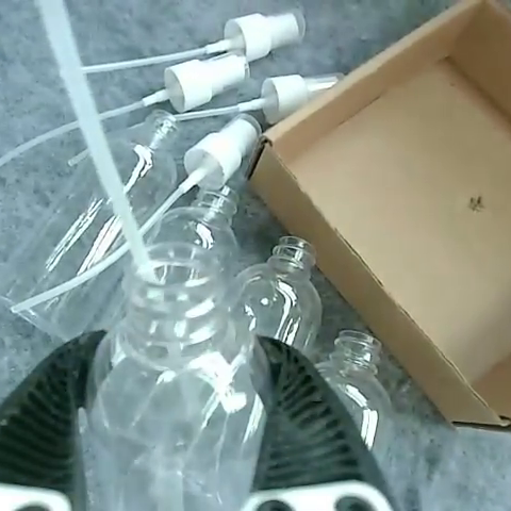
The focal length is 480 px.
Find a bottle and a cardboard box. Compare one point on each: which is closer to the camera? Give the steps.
Bottle: pixel (177, 393), depth ≈ 10.9 cm
Cardboard box: pixel (395, 170), depth ≈ 25.2 cm
Depths: 10.9 < 25.2
Answer: bottle
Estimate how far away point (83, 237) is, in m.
0.229
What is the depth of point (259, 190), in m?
0.235
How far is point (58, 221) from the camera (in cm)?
23.0
